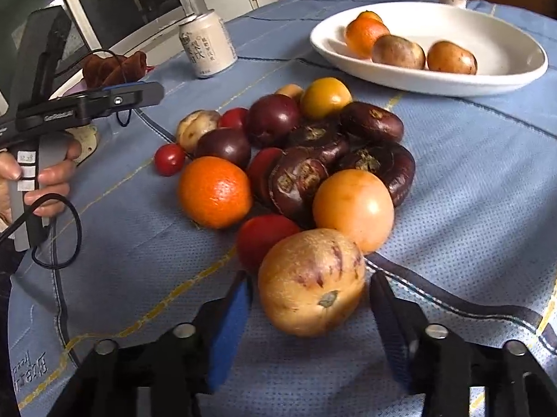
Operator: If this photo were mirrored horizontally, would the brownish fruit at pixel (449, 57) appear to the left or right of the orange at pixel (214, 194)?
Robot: left
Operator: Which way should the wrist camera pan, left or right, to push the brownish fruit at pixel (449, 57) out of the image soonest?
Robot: left
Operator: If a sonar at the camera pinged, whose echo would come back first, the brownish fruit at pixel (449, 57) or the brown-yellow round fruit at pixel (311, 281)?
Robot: the brown-yellow round fruit
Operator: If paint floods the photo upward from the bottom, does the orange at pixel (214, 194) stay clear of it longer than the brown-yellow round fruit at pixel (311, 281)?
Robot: yes
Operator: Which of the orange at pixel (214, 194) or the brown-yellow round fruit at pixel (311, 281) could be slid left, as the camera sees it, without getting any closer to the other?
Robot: the orange
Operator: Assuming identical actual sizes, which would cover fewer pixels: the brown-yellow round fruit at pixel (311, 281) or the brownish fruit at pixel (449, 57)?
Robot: the brownish fruit
